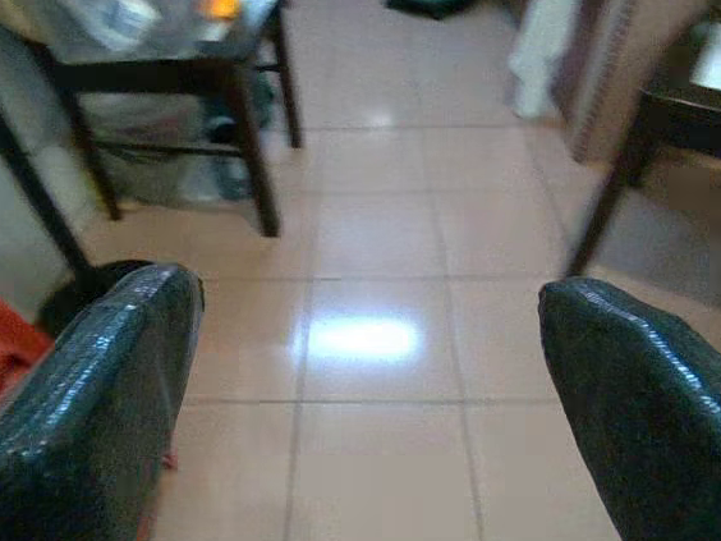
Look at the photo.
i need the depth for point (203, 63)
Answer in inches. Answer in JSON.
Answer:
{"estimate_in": 32.7}
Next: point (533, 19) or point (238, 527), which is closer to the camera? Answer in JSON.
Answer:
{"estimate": "point (238, 527)"}
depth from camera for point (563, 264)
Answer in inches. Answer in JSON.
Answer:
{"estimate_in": 41.0}
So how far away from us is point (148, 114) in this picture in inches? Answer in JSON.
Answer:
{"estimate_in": 38.8}
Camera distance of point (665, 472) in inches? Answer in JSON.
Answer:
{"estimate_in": 2.7}
